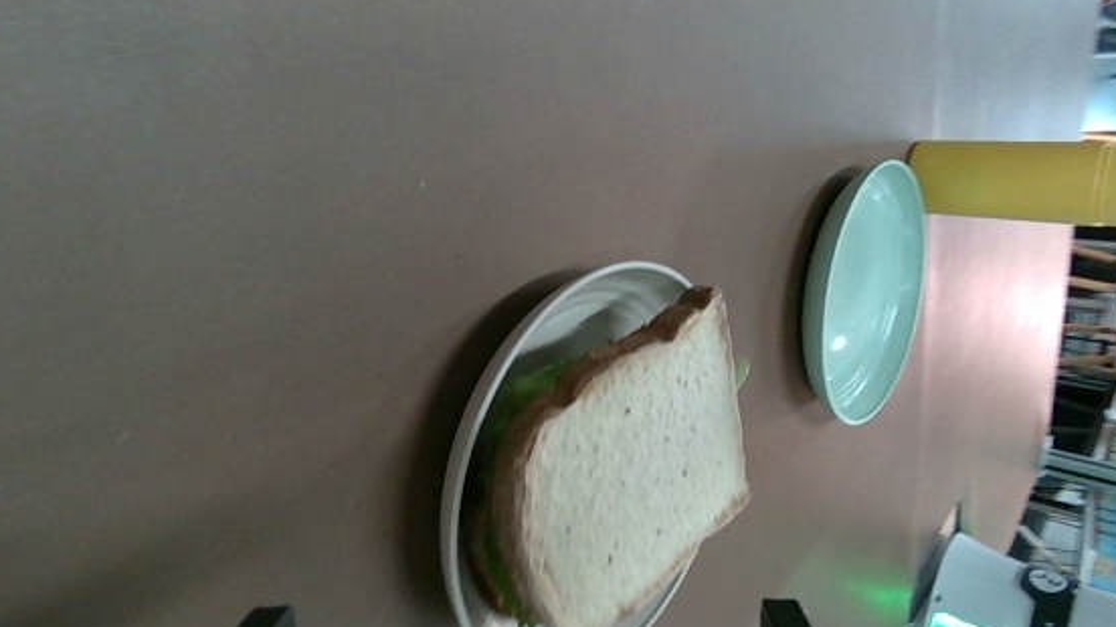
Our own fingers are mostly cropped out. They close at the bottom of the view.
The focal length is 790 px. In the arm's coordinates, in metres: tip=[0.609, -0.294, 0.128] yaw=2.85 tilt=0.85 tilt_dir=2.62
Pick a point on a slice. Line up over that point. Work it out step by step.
Slice: pixel (619, 468)
Going straight down, the gripper lands at: (245, 455)
Gap right in the picture ≈ 0.133 m
Gap up in the picture ≈ -0.040 m
Picture right, in the arm's axes = (cos(yaw), sin(yaw)) = (cos(2.85), sin(2.85)) = (-0.958, 0.287)
Picture up, in the arm's axes = (-sin(yaw), cos(yaw)) = (-0.287, -0.958)
Move = gap right × picture right + gap up × picture up = 0.133 × (-0.958, 0.287) + (-0.040) × (-0.287, -0.958) = (-0.116, 0.076) m
Target = tip + move = (0.609, -0.294) + (-0.116, 0.076) = (0.493, -0.218) m
Length of the move = √((-0.116)² + 0.076²) = 0.139 m
Already lined up (within 0.02 m)? 0.139 ≥ 0.02, so no
